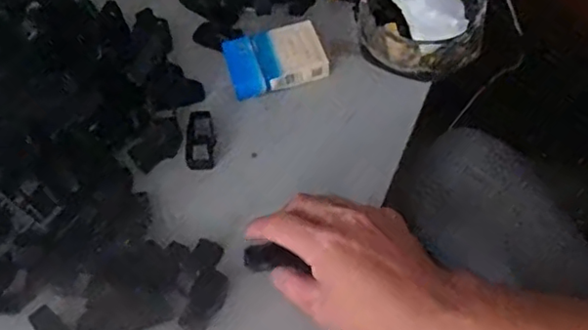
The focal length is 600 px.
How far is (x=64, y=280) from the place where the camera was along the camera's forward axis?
17.34 inches

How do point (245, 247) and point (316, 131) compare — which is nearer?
point (245, 247)

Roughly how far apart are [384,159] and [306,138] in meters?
0.07

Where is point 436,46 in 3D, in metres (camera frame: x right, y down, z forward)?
(0.127, -0.106, 0.535)

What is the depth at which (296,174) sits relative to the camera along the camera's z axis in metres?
0.52

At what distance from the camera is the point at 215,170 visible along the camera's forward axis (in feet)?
1.66

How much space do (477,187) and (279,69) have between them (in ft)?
0.68

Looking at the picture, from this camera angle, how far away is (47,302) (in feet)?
1.43

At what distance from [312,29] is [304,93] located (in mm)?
64

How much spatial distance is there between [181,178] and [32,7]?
20.2 cm

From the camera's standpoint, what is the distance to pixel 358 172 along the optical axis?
1.709 feet

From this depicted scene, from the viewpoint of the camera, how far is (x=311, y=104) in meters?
0.55

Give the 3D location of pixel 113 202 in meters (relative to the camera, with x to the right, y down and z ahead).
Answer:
(-0.142, 0.030, 0.470)

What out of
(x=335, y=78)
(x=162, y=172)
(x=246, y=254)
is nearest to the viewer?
(x=246, y=254)

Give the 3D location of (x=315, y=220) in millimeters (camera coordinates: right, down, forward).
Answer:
(14, 37, 399)

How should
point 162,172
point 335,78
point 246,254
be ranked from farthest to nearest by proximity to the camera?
point 335,78 > point 162,172 > point 246,254

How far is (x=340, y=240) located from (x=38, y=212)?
23.6cm

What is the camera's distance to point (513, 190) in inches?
20.88

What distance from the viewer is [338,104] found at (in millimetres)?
545

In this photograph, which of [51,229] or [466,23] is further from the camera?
[466,23]

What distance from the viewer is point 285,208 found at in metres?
0.42

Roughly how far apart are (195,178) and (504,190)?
270mm
